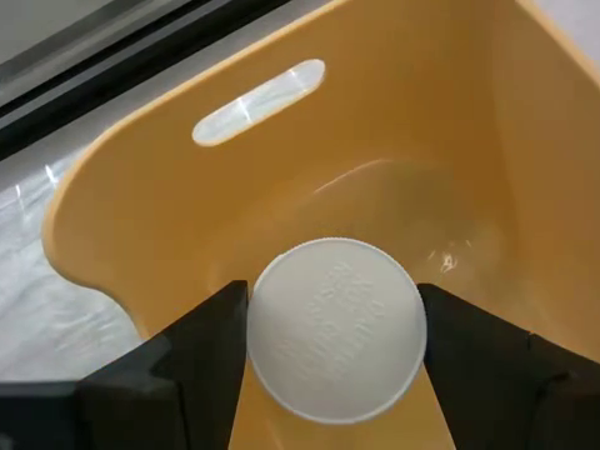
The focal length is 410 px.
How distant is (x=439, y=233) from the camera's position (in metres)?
0.171

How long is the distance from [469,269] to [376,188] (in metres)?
0.051

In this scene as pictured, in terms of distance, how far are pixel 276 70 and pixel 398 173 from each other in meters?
0.080

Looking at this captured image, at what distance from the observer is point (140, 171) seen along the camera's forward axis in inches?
4.91

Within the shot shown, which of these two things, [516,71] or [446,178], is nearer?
[516,71]

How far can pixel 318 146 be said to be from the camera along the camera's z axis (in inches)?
6.43

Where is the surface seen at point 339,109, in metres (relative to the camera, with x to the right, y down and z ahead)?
(0.014, -0.043, 0.149)

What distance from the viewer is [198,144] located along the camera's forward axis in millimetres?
130

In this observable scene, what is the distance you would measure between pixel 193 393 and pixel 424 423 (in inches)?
4.76

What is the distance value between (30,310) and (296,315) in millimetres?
159

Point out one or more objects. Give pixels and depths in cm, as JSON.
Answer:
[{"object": "white cap", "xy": [268, 338], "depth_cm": 10.6}]

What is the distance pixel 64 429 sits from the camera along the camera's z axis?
0.036m

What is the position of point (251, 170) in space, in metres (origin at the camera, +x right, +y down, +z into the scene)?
(-0.019, -0.021, 0.156)

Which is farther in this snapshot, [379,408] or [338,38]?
[338,38]

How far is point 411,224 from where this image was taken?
0.569 feet

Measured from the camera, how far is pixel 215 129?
20.3 centimetres

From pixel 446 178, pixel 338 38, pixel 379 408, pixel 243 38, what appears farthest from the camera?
pixel 243 38

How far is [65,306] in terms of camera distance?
0.629 ft
